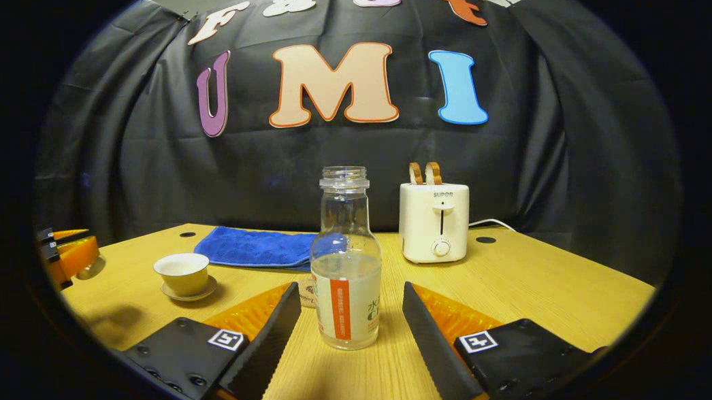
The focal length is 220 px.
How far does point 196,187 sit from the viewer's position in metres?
0.659

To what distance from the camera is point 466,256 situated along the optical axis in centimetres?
42.3

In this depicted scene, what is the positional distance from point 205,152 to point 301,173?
393 millimetres

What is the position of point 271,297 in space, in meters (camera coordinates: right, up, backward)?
(-0.055, -0.073, -0.121)

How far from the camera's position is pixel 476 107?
1.766 feet

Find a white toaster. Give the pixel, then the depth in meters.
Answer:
(435, 221), 0.376 meters

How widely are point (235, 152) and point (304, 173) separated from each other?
0.259 meters

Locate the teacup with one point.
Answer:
(181, 273)

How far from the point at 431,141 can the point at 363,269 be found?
1.734ft

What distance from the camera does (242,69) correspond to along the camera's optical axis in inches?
21.39

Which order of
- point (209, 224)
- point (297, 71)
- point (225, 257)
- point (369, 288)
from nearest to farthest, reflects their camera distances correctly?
point (369, 288), point (225, 257), point (297, 71), point (209, 224)

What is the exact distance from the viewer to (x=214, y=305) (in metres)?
0.226

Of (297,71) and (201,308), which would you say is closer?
(201,308)

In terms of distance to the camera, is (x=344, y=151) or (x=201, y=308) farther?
(x=344, y=151)

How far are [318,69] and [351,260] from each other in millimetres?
643

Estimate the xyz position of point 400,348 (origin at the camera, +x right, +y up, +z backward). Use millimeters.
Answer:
(45, -176, -172)

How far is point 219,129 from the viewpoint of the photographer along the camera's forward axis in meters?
0.586

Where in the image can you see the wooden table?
[536,283]

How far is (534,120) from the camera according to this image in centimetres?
50.9

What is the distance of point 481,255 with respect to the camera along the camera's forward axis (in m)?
0.413
